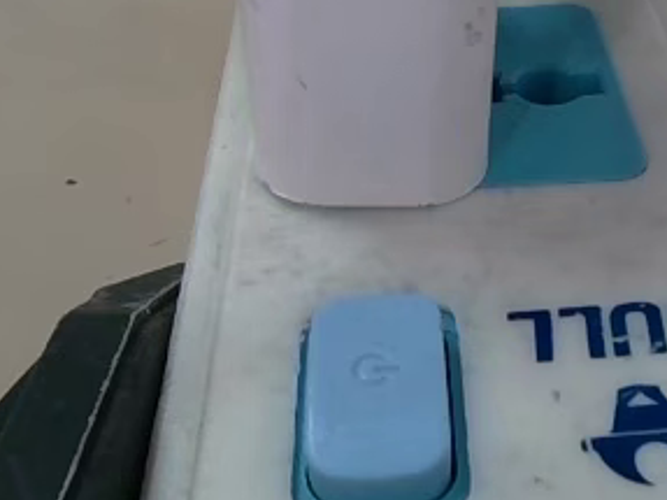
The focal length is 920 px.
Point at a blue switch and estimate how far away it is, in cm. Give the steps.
Location: (370, 405)
Edge pixels: (298, 404), (454, 404)
Size in pixels = 454 - 298 = 156 px
Physical size ~ 1.2 cm
Depth = focal length * physical size / size in pixels = 920 * 1.2 / 156 = 7.1 cm
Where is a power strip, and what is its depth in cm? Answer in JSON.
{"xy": [570, 419], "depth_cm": 7.1}
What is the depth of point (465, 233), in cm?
8.6
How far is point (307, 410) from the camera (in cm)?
6.8
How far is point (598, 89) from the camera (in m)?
0.104
